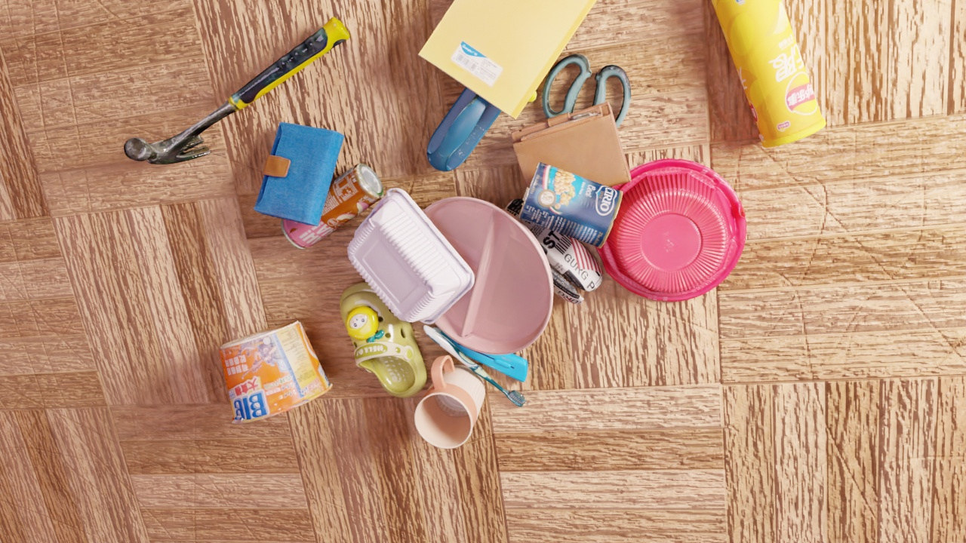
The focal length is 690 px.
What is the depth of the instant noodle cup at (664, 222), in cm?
88.2
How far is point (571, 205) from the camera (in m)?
0.81
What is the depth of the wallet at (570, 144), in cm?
87.8
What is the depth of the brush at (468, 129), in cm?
88.9
